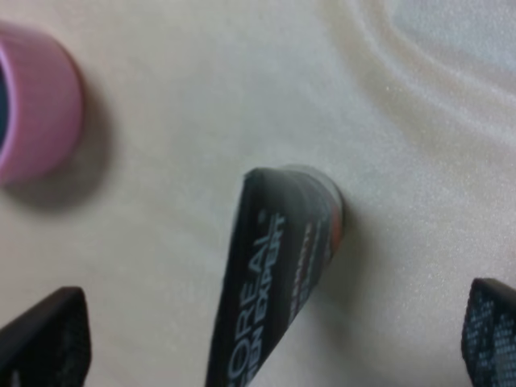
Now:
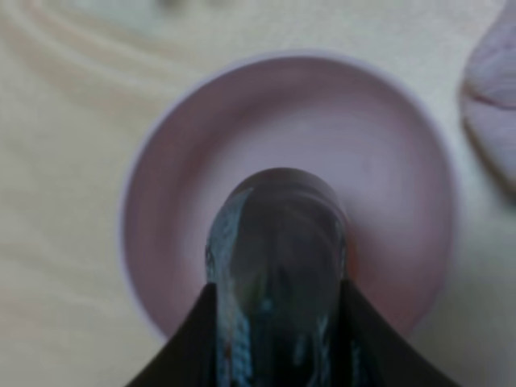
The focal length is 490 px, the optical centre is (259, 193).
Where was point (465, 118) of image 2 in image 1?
out of view
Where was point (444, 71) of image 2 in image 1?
out of view
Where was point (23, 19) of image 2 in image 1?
[375, 37]
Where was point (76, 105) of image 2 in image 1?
[413, 139]
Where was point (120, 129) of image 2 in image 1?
[460, 172]
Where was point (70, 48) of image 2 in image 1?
[422, 73]
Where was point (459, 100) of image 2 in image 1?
out of view
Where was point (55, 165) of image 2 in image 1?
[372, 204]
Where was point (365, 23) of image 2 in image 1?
out of view
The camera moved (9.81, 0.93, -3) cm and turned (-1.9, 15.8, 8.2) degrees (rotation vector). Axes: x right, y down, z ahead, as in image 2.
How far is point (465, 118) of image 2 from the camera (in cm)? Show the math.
Match in image 1: out of view, so can't triangulate
Depth ~ 27.6 cm
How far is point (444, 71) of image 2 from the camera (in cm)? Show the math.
Match in image 1: out of view, so can't triangulate
Depth ~ 27.0 cm
